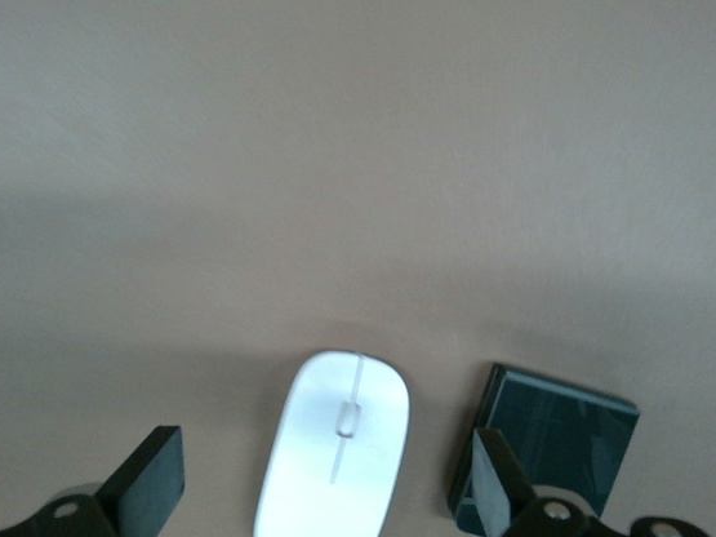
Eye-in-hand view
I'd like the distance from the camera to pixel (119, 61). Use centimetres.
About 21.9 cm.
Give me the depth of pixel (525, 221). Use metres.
0.233 m from the camera.
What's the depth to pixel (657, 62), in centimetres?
About 22.9 cm.
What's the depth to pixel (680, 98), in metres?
Depth: 0.231 m.
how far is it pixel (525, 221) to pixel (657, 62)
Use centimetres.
~9.4 cm
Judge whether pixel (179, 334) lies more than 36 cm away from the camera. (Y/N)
N
